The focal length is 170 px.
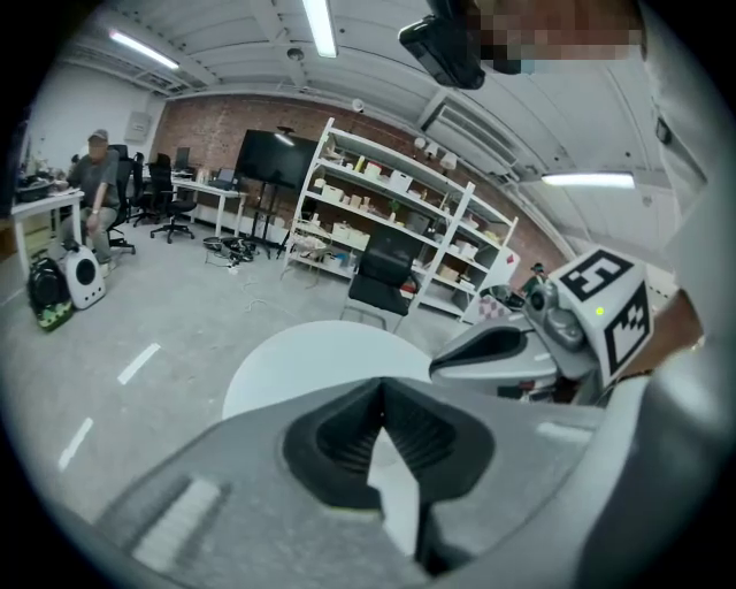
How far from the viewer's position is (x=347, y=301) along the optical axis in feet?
5.986

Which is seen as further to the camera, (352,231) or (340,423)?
(352,231)

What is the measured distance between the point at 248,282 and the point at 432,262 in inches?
85.16

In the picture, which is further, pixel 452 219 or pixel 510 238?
pixel 510 238

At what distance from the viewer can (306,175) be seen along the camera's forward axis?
1.806m

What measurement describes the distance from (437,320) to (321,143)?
2657 millimetres

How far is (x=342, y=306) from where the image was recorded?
5.713 feet

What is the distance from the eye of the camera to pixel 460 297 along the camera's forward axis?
9.228ft

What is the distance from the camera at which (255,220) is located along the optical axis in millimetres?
2029

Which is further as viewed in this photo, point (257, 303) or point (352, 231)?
point (352, 231)

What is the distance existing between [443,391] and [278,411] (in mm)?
82

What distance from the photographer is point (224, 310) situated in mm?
1035

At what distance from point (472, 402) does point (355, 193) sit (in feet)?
8.359

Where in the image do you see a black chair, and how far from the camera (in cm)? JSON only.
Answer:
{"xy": [381, 270], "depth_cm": 152.3}

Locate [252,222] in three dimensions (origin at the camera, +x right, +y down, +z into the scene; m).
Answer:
(-1.810, -1.053, 2.203)

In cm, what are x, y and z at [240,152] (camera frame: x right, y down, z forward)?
(-165.7, -176.3, 150.5)

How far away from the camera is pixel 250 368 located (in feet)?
0.836

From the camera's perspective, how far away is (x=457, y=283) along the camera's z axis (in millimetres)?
2371
